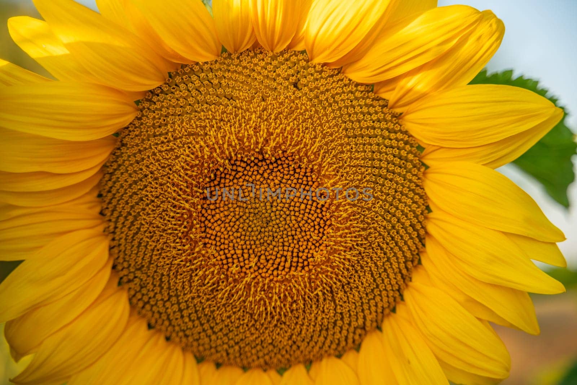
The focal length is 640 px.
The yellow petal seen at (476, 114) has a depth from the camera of twenty-eight centimetres.
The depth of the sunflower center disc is thirty centimetres.
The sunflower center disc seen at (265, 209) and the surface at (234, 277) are four centimetres apart.
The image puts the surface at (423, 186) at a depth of thirty centimetres.
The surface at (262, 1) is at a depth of twenty-eight centimetres.
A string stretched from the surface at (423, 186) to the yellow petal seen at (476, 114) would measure four centimetres.
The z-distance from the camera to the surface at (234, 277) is thirty-one centimetres.
